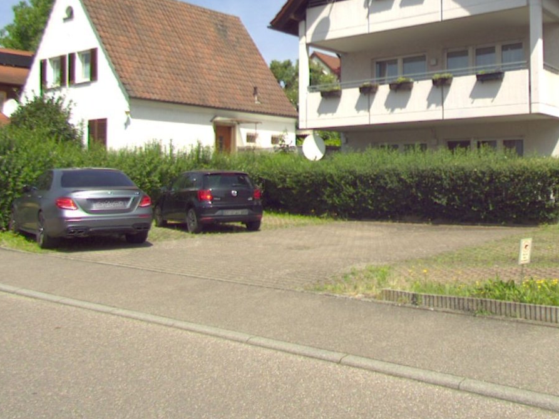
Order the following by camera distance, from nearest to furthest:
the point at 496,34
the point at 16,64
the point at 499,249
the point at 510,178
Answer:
the point at 499,249
the point at 510,178
the point at 496,34
the point at 16,64

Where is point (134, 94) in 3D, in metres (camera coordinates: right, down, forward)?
(-5.17, -4.09, 23.29)

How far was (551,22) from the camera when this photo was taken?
651 inches

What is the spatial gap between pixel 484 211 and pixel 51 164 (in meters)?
10.5

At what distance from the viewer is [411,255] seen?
10.4 metres

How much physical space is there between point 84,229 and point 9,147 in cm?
498

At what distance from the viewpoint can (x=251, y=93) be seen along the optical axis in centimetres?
2861

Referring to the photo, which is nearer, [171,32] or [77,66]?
[77,66]

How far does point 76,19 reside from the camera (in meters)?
25.5

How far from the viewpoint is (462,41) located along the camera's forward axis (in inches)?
730

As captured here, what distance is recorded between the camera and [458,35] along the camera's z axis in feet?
60.2

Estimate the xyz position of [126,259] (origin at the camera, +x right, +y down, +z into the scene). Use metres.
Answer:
(-2.42, 0.77, 10.62)

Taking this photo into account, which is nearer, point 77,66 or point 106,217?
point 106,217

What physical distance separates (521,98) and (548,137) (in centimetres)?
244

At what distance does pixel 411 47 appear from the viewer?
19.8m

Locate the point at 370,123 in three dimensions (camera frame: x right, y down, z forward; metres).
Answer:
(2.72, -2.48, 18.28)

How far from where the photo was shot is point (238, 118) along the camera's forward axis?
27.2 metres

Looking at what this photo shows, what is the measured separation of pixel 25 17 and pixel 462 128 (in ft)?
124

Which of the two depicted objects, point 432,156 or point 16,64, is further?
point 16,64

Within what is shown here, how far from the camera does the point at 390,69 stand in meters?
20.9

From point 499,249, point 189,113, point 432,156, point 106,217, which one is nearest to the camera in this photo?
point 499,249

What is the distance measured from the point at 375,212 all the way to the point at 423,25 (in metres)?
5.34

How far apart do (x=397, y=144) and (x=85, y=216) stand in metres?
11.8
